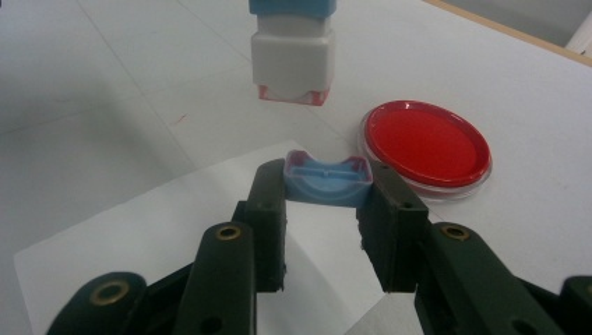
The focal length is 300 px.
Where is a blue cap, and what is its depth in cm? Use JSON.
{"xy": [326, 183], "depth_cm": 7.9}
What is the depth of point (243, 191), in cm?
16.1
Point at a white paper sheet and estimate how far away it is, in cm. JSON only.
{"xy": [138, 231], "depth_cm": 13.8}
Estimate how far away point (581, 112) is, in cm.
24.7
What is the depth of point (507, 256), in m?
0.149
